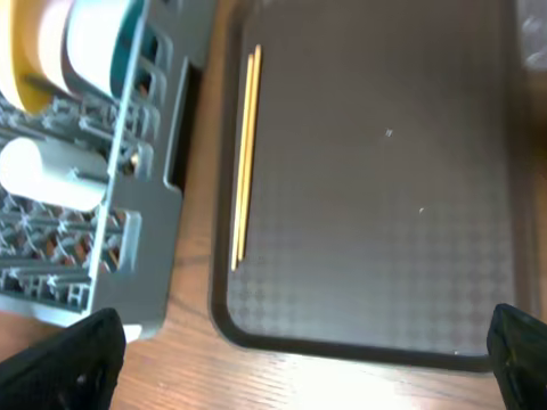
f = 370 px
Horizontally, the yellow plate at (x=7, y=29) is offset from the gripper to the left.
The gripper's remaining advance to be level with the yellow plate is 30.5 cm.
The up/down move of the end effector in its own frame that lines it up with the yellow plate is 7.7 cm up.
